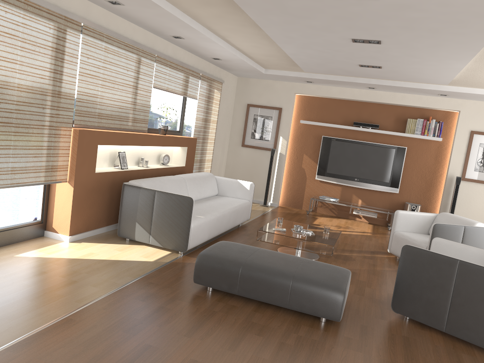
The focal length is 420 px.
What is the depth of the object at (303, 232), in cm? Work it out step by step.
Edge pixels: (291, 229), (314, 234)
Physical span ≈ 30.0 cm
Span in pixels = sqrt((314 - 291)^2 + (234 - 229)^2) = 24 px
Depth = focal length * physical span / span in pixels = 420 * 30.0 / 24 = 525.0 cm
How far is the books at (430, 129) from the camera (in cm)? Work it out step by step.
Edge pixels: (432, 119), (429, 136)
Physical span ≈ 31.7 cm
Span in pixels = sqrt((432 - 429)^2 + (136 - 119)^2) = 17 px
Depth = focal length * physical span / span in pixels = 420 * 31.7 / 17 = 783.2 cm
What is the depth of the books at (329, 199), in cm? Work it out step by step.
Edge pixels: (319, 197), (339, 200)
Physical span ≈ 39.9 cm
Span in pixels = sqrt((339 - 319)^2 + (200 - 197)^2) = 20 px
Depth = focal length * physical span / span in pixels = 420 * 39.9 / 20 = 837.9 cm
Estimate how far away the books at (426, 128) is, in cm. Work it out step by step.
Edge pixels: (428, 120), (425, 135)
Physical span ≈ 27.7 cm
Span in pixels = sqrt((428 - 425)^2 + (135 - 120)^2) = 15 px
Depth = focal length * physical span / span in pixels = 420 * 27.7 / 15 = 775.6 cm
